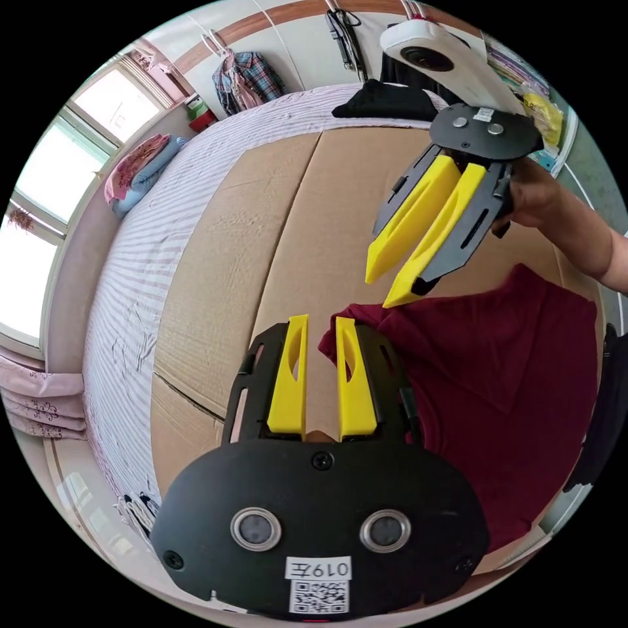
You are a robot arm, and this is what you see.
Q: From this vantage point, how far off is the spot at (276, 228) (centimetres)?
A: 31.3 centimetres
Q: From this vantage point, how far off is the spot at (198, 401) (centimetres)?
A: 28.4 centimetres
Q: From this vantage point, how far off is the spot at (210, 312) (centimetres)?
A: 31.3 centimetres
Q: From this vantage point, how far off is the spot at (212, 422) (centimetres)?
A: 26.5 centimetres
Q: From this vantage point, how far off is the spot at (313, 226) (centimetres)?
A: 29.1 centimetres
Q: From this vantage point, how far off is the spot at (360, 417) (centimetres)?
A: 6.6 centimetres
